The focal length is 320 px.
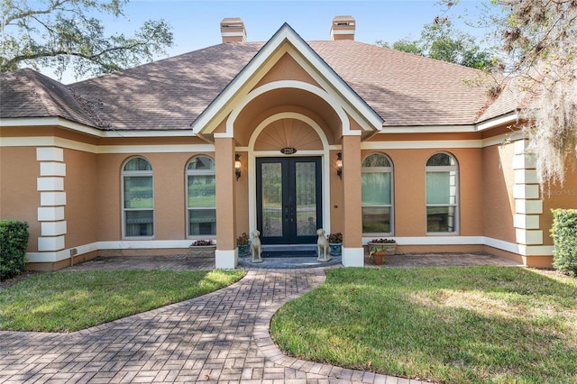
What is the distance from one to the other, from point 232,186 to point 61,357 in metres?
4.91

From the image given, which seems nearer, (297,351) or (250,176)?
(297,351)

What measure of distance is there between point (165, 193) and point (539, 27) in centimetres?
1009

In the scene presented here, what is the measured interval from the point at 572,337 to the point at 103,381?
591cm

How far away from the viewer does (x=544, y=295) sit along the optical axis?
5875 millimetres

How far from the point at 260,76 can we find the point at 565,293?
26.2ft

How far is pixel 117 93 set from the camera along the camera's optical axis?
11.2 metres

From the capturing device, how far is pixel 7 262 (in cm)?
743

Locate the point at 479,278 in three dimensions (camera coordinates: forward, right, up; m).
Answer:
(6.97, 4.20, -1.89)

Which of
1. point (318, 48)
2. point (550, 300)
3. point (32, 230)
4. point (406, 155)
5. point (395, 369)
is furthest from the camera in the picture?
point (318, 48)

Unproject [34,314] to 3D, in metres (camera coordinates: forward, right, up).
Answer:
(5.26, -4.21, -2.03)

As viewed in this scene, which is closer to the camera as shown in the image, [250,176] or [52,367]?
[52,367]

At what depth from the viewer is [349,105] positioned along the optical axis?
8062 mm

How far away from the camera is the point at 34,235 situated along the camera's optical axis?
829 centimetres

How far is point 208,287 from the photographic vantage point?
659cm

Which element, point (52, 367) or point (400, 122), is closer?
point (52, 367)

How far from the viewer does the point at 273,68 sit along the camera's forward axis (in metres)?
8.09

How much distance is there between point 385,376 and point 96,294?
5559 millimetres

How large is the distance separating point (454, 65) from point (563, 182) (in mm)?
6650

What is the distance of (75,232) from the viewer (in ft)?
29.8

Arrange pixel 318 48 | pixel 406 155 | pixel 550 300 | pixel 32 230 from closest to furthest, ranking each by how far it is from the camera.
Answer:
pixel 550 300, pixel 32 230, pixel 406 155, pixel 318 48

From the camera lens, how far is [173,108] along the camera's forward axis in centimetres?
1045

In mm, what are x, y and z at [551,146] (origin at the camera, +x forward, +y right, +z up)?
(6363, 5277, 914)
